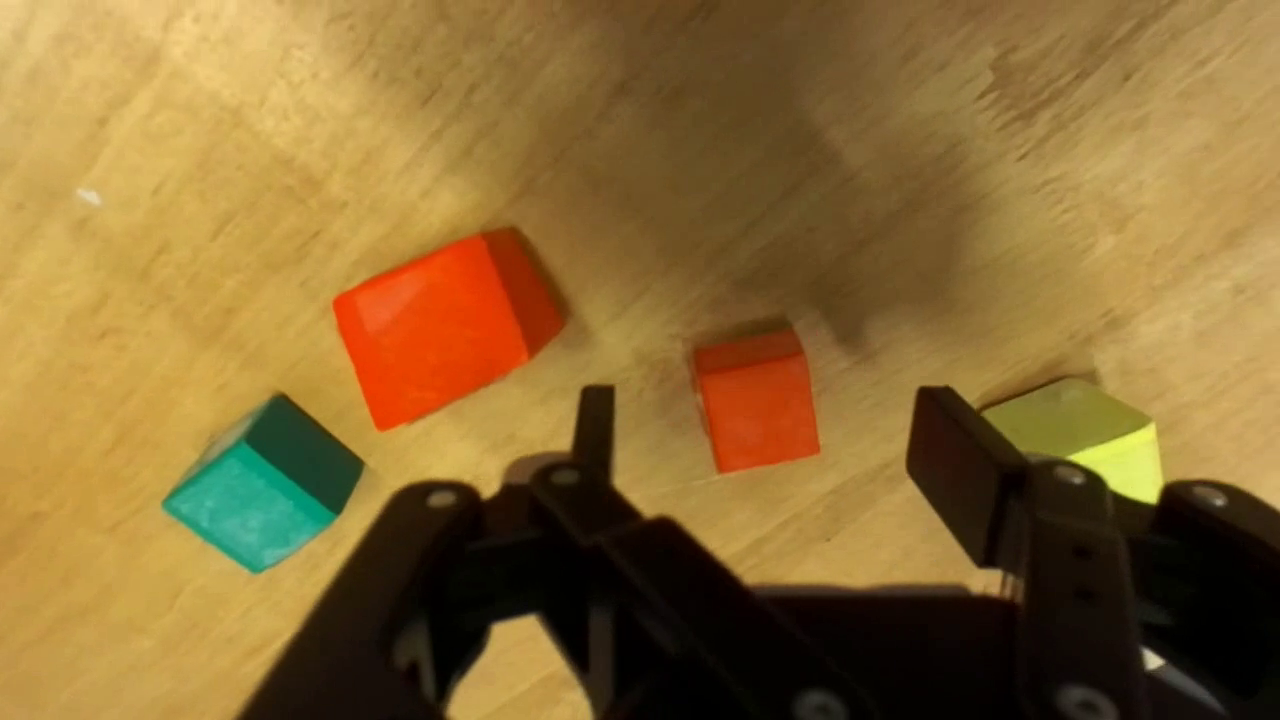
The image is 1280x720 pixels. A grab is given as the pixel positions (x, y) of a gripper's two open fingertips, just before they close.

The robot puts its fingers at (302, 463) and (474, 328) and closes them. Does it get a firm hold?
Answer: No

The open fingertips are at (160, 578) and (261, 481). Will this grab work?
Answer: No

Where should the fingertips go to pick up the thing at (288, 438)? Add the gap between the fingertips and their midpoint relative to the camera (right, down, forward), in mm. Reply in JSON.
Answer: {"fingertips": [[149, 391], [393, 535]], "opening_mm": 76, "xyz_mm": [-103, 29, 209]}

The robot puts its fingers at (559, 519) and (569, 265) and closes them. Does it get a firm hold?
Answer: No

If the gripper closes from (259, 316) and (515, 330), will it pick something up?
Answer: No

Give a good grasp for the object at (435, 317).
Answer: [[392, 138], [514, 420]]

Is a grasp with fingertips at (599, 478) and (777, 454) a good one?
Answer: No

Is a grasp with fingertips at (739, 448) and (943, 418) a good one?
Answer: No

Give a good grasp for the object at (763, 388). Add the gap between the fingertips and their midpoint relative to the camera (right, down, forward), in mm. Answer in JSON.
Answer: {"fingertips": [[661, 401], [842, 364]], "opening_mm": 50, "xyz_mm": [29, 5, 199]}

